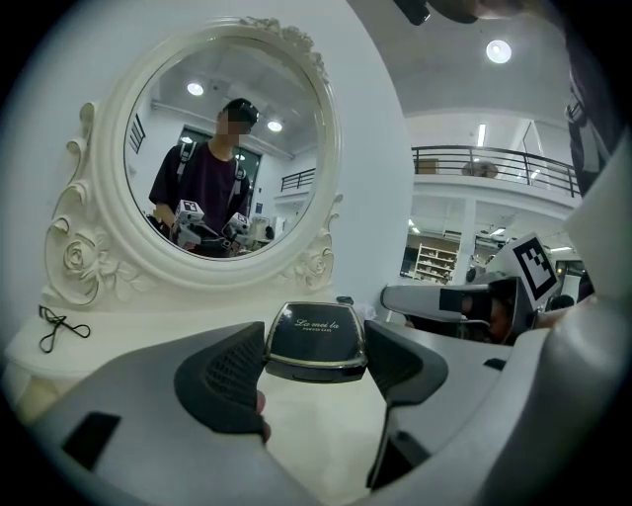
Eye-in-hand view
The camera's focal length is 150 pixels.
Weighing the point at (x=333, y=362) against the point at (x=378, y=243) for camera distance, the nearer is the point at (x=333, y=362).
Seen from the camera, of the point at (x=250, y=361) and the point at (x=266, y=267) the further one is the point at (x=266, y=267).
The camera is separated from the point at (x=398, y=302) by 0.13 m.
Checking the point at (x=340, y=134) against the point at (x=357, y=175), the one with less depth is the point at (x=340, y=134).
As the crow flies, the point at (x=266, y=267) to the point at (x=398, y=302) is 0.26 m.
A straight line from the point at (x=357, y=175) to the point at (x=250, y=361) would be 0.61 m long.
